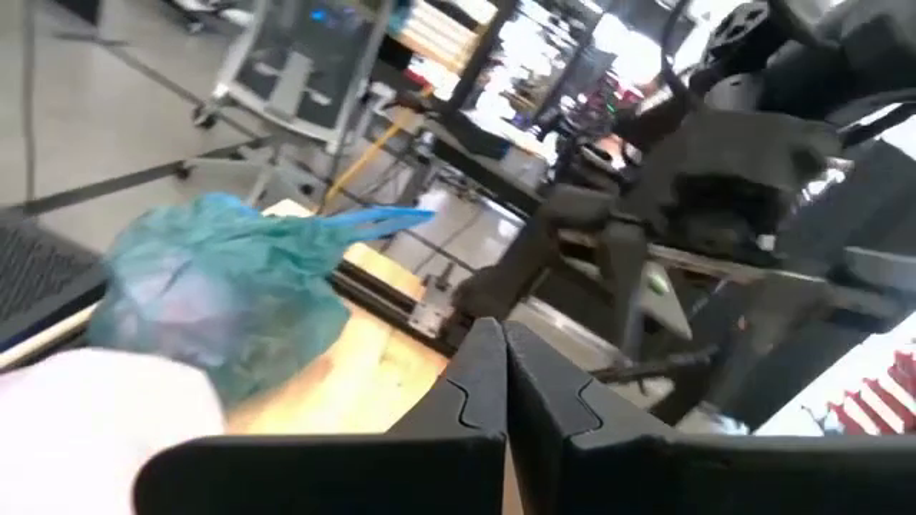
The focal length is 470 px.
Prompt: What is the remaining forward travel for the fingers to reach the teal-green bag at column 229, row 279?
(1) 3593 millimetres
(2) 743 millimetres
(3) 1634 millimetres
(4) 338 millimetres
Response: (4)

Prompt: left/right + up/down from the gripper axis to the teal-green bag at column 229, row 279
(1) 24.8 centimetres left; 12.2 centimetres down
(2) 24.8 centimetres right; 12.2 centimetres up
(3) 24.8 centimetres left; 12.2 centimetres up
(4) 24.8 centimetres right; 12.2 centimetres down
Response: (1)

